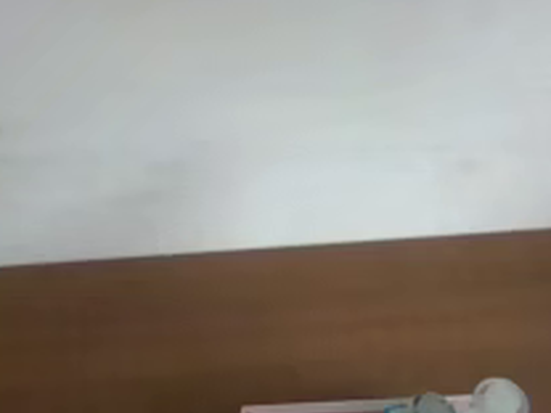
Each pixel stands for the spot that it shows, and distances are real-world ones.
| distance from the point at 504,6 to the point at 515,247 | 279 mm |
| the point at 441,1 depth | 759 mm |
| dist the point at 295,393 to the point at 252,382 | 39 mm |
